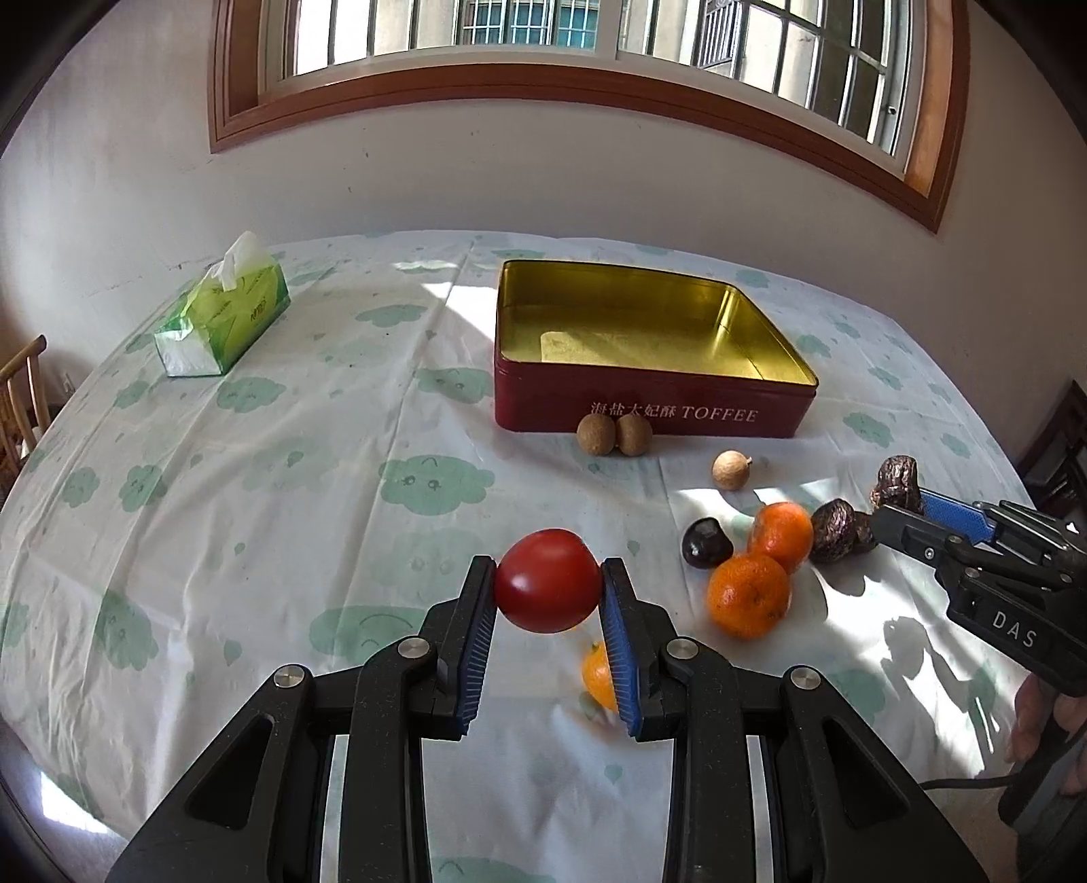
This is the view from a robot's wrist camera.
<question>Would a stick that only spans the distance from the camera to the green tissue pack be long enough to touch the red tomato near (549, 583) from the camera?</question>
<answer>Yes</answer>
<question>If someone accidentally deleted half the image and the green tissue pack vanished, which half went, left or right?</question>
<answer>Left</answer>
<question>After the green tissue pack and the red tomato near (549, 583) trade places, the green tissue pack ends up on which side of where it started in the image, left or right?</question>
<answer>Right</answer>
<question>Does the red tomato near (549, 583) fall short of being as close to the camera as the green tissue pack?</question>
<answer>No</answer>
